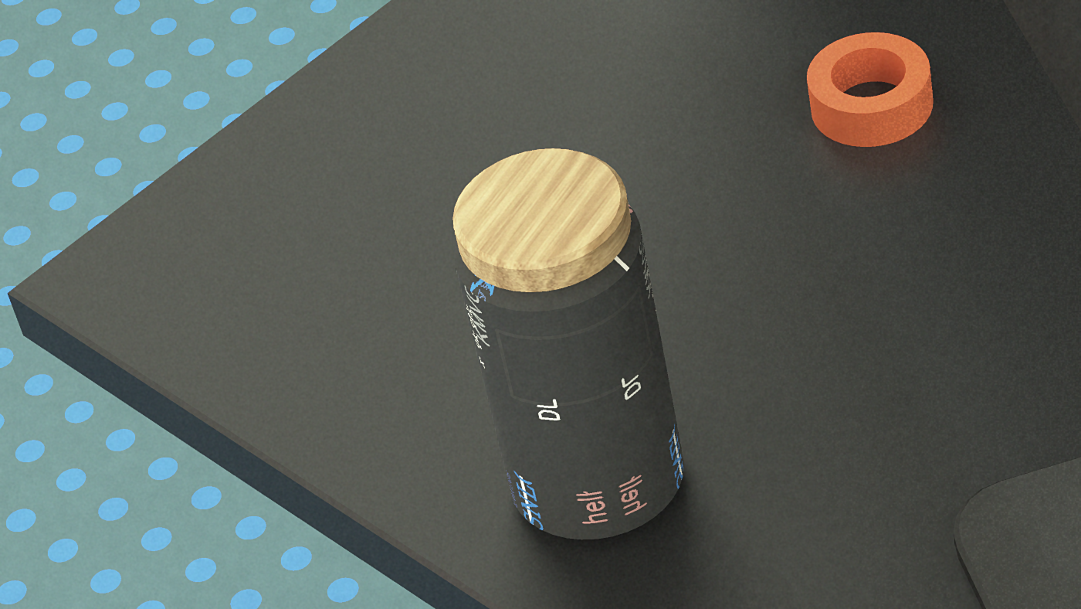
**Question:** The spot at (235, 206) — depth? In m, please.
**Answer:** 1.4

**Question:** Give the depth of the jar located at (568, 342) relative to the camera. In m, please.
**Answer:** 1.2

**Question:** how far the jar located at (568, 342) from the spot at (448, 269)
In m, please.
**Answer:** 0.2

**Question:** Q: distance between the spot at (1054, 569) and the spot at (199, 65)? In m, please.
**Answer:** 1.9

